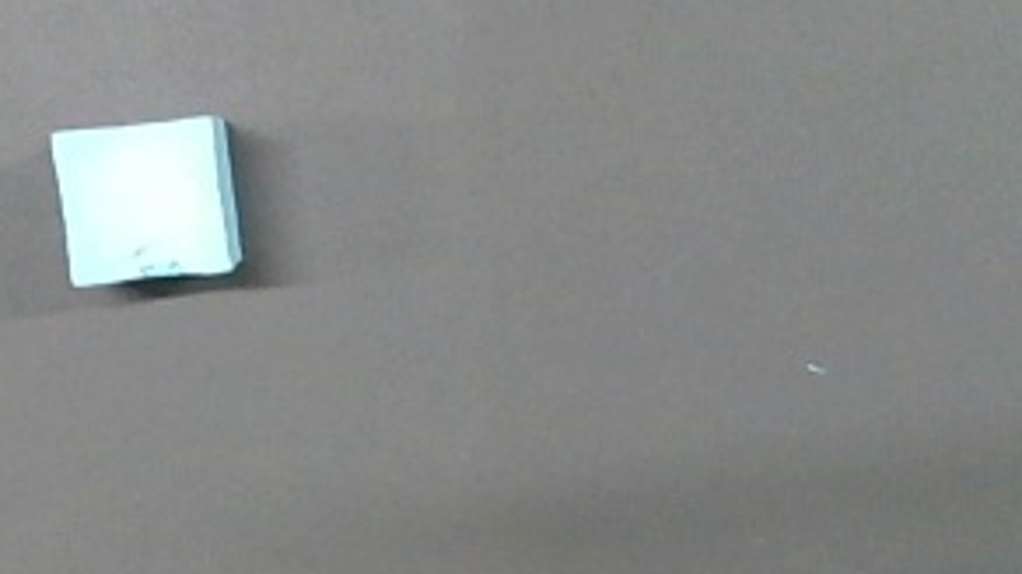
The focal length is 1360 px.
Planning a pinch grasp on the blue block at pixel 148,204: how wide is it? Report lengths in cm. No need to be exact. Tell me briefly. The width of the blue block at pixel 148,204 is 6 centimetres.
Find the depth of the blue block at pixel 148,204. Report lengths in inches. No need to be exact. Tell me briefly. The blue block at pixel 148,204 sits 20 inches from the camera.
